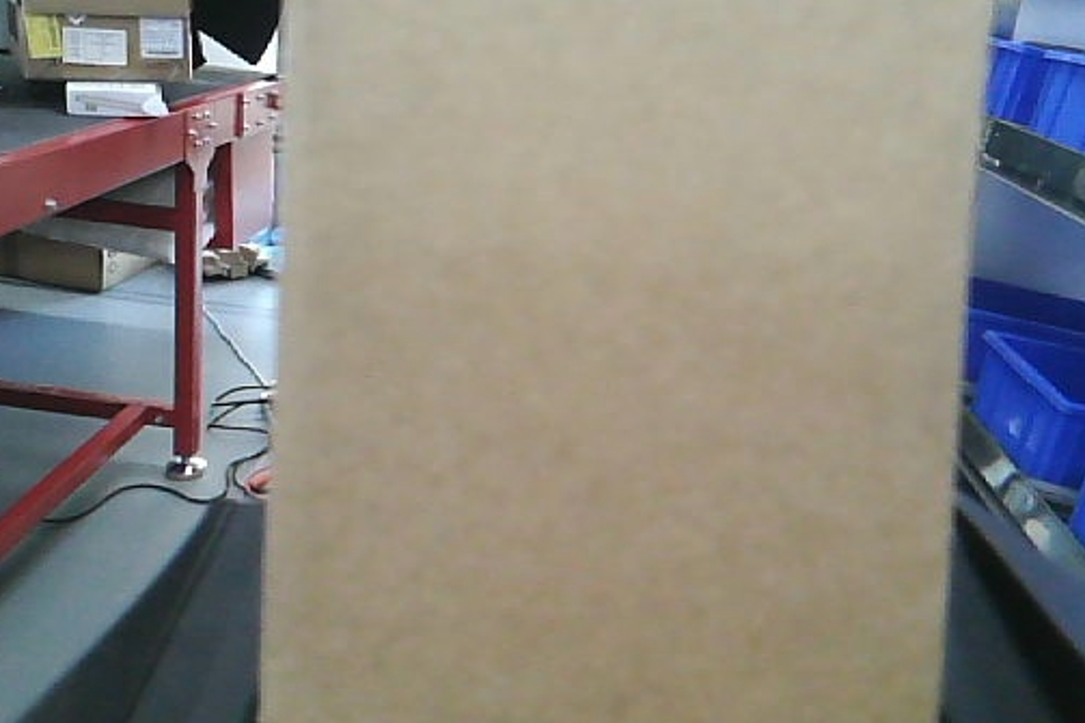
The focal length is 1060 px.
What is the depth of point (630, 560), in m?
0.075
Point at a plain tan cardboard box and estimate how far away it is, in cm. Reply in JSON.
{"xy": [637, 80], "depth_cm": 7.2}
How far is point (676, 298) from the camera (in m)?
0.073
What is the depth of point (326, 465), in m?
0.075
